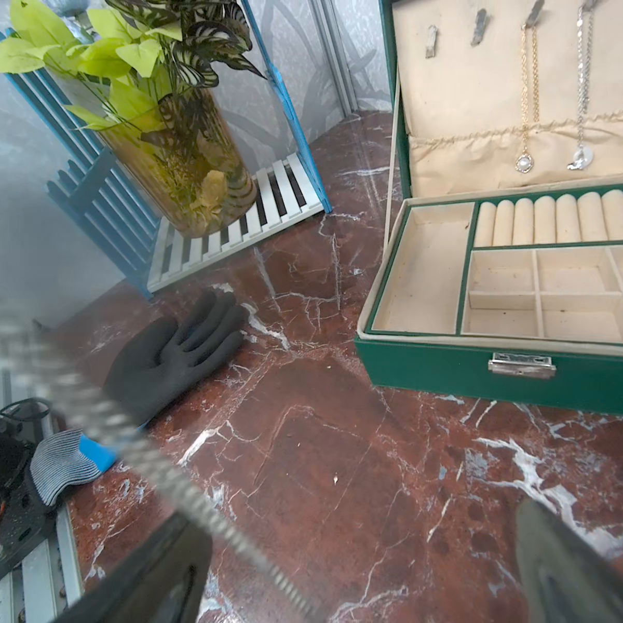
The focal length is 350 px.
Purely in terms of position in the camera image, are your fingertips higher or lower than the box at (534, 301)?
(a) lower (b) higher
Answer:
a
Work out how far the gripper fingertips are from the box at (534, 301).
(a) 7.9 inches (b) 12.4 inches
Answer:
a
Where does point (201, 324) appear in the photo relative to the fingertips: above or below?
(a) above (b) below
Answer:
a
